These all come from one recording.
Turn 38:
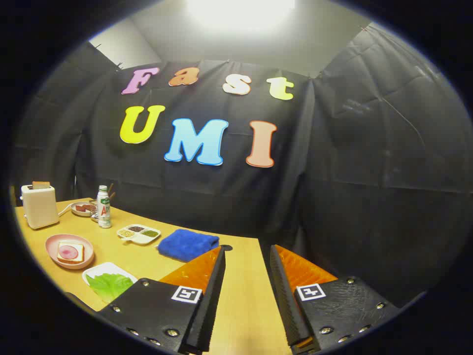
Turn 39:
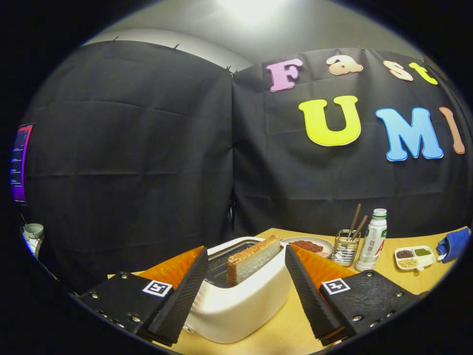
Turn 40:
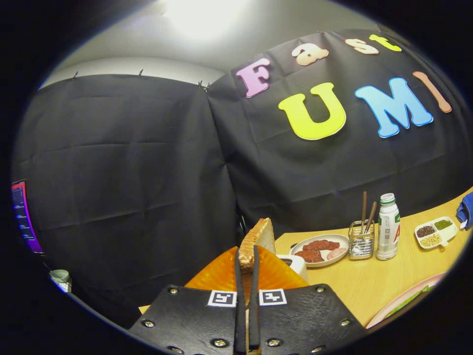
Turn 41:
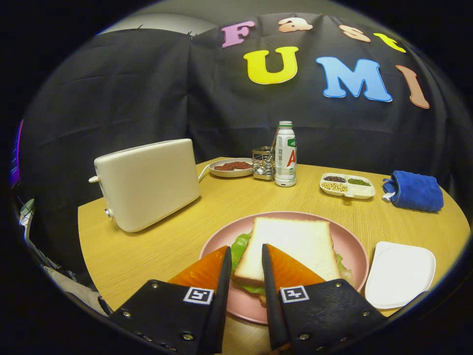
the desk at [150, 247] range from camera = 22.8 cm
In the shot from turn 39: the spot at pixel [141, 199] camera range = 62.7 cm
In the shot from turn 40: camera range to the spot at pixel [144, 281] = 48.3 cm
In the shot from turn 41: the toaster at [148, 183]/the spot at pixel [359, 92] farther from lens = the spot at pixel [359, 92]
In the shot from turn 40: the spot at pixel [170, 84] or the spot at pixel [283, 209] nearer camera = the spot at pixel [283, 209]
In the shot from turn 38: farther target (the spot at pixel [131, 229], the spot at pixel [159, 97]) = the spot at pixel [159, 97]
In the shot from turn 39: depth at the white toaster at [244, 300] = 10.7 cm
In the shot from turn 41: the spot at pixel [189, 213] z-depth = 33.4 cm
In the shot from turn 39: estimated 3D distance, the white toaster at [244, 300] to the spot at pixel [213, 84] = 123.8 cm
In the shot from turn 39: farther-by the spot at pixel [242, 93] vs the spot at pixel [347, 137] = 42.8 cm
